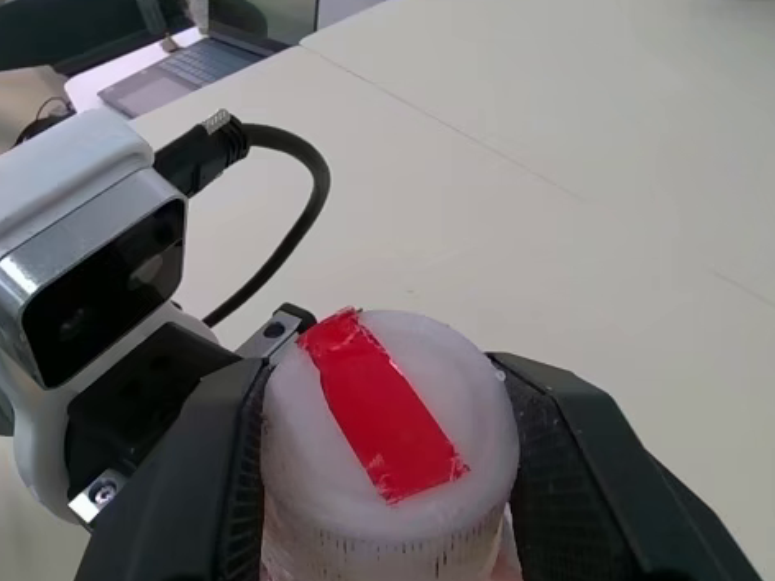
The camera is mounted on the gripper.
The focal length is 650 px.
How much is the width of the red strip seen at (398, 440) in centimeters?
1.1
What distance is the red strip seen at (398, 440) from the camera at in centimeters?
8.2
